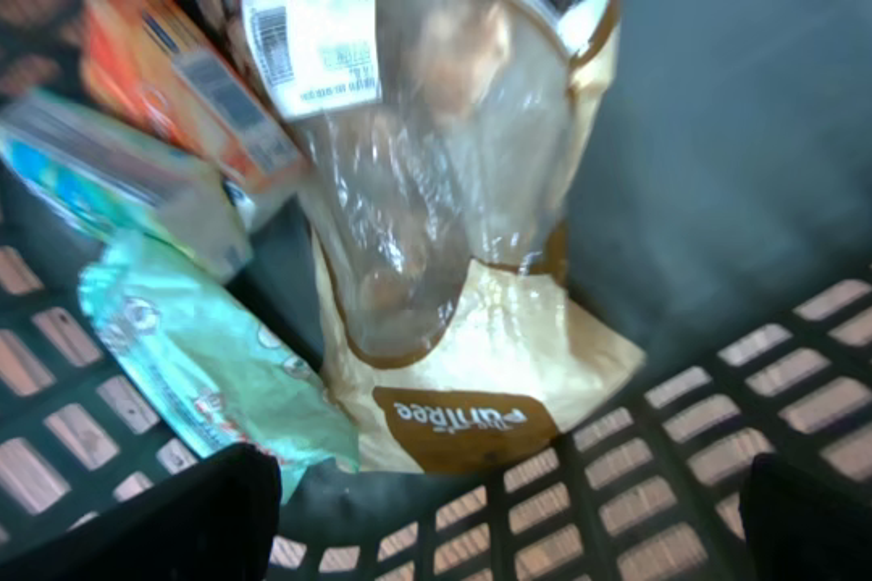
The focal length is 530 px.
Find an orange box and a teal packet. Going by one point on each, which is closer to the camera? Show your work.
Orange box: at (157, 70), depth ~ 16.7 cm
Teal packet: at (199, 346), depth ~ 18.9 cm
Compare the depths: 16.7 < 18.9
Closer: orange box
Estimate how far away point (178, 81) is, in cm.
16.9
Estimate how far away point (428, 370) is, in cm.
19.1
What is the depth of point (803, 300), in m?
0.23
